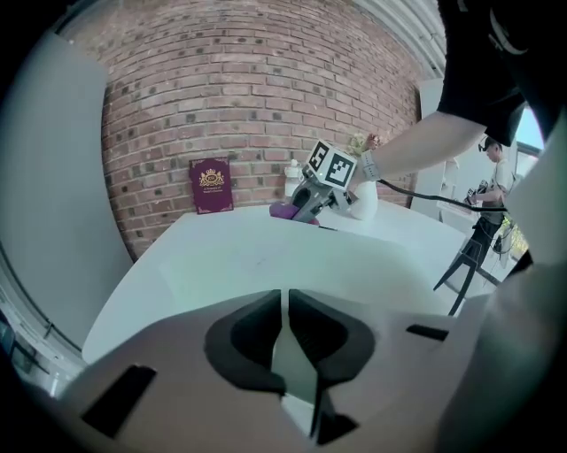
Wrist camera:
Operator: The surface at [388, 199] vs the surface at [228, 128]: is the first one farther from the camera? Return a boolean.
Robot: true
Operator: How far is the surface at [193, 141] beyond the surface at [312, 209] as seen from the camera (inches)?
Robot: 6.2 in
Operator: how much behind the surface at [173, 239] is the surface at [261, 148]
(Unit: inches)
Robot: 8.2 in
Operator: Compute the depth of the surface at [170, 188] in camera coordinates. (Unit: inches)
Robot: 18.5 in
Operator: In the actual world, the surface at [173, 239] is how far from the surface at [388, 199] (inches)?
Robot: 54.1 in
